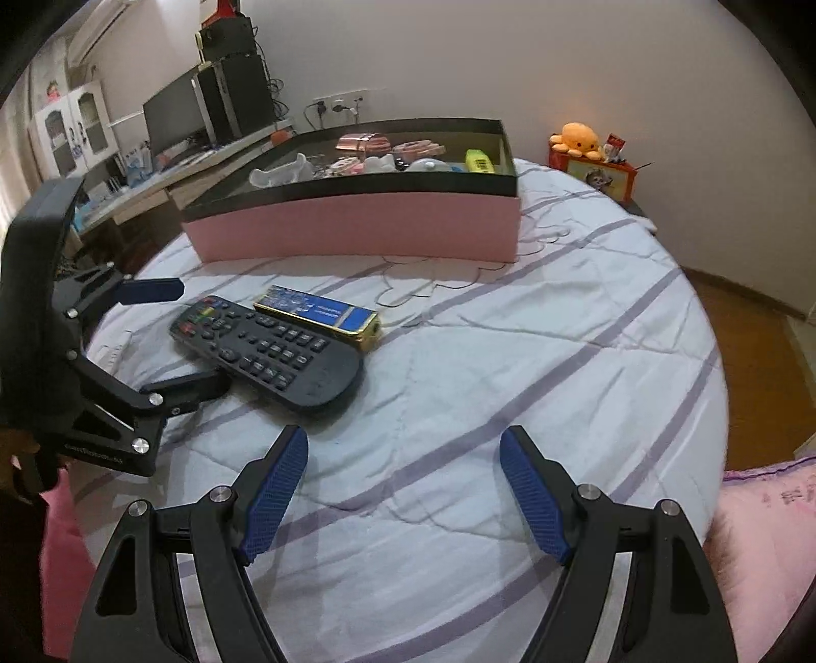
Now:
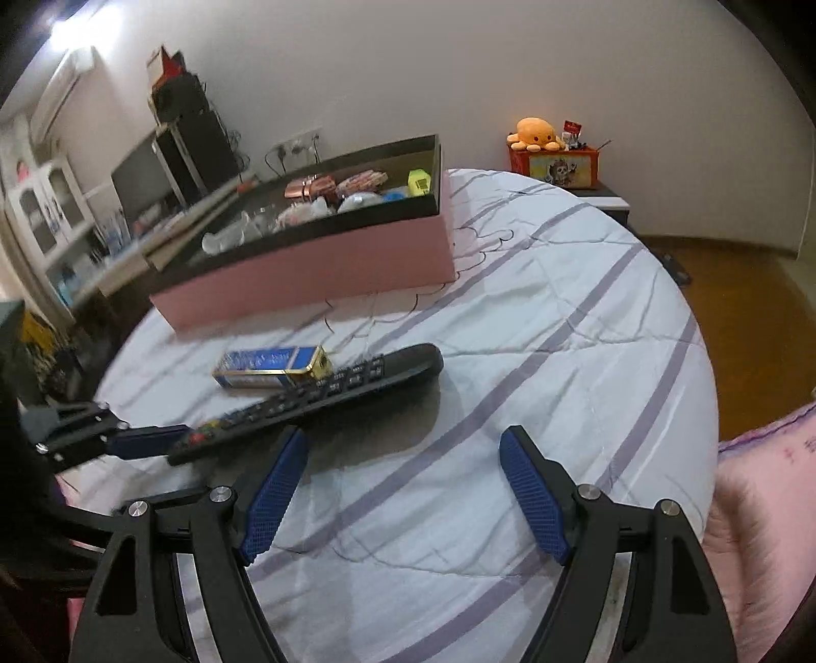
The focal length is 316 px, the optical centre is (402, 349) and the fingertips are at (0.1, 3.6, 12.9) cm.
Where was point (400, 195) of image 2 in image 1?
[457, 169]
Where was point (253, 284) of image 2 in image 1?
[306, 225]
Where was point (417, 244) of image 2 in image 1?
[486, 218]
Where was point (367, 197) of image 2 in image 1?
[438, 163]
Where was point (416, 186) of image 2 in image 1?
[475, 165]
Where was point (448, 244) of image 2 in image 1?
[517, 226]
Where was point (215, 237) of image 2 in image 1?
[264, 173]
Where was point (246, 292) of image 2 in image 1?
[295, 232]
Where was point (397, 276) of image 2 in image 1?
[461, 246]
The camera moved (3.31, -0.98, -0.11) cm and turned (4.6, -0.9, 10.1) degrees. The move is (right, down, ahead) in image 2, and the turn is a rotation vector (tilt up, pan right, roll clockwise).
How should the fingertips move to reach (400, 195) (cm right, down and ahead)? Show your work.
Same point in image 1: (457, 169)
Lens distortion: too large to triangulate
Estimated depth ≈ 30.8 cm
Right of the camera ≈ -0.2 cm
Down from the camera ≈ -16.5 cm
From the fingertips = (right, down, depth) - fingertips = (-0.2, -16.5, 30.8) - (0.1, 3.6, 12.9) = (-0.3, -20.1, 17.9) cm
Would the fingertips close on that exact spot? no
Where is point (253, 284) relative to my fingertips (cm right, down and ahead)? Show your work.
Same point in image 1: (306, 225)
Lens distortion: too large to triangulate
Estimated depth ≈ 21.2 cm
Right of the camera ≈ -11.0 cm
Down from the camera ≈ -4.8 cm
From the fingertips = (right, down, depth) - fingertips = (-11.0, -4.8, 21.2) - (0.1, 3.6, 12.9) = (-11.1, -8.4, 8.3) cm
Would the fingertips close on that exact spot? no
